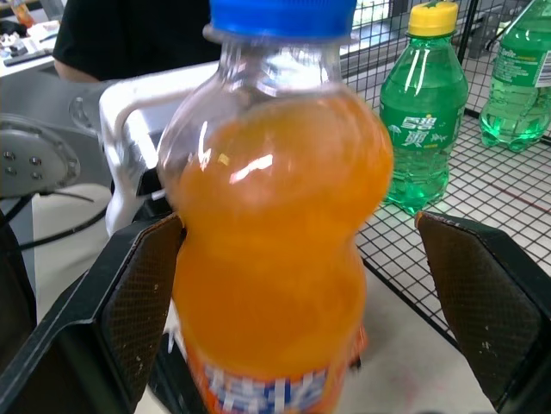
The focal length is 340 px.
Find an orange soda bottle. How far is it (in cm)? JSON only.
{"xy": [276, 157], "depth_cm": 7.7}
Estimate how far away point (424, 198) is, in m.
0.29
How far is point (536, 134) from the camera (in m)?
0.34
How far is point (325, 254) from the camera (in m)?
0.09
